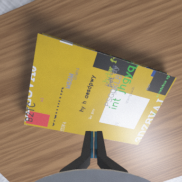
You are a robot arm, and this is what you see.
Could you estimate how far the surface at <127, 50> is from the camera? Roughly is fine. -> The surface at <127, 50> sits about 0.19 metres away.
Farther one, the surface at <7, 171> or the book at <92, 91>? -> That would be the surface at <7, 171>.
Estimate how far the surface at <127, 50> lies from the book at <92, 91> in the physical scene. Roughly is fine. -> Roughly 0.07 metres in a straight line.
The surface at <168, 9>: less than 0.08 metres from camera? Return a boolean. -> false
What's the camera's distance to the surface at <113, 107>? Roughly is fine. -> 0.20 metres or so.
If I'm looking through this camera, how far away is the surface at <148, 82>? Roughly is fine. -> Roughly 0.19 metres.
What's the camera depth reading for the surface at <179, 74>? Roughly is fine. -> Roughly 0.21 metres.
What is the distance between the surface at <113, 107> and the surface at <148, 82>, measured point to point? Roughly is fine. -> Around 0.06 metres, point to point.
